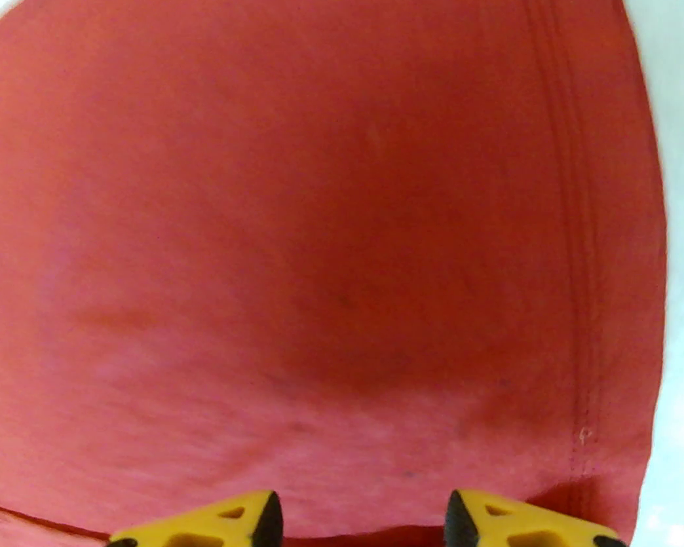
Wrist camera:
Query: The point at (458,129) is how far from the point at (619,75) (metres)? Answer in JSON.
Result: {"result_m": 0.048}
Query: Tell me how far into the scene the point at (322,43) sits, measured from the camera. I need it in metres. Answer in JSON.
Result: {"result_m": 0.103}
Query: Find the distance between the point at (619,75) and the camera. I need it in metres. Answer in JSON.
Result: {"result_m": 0.086}
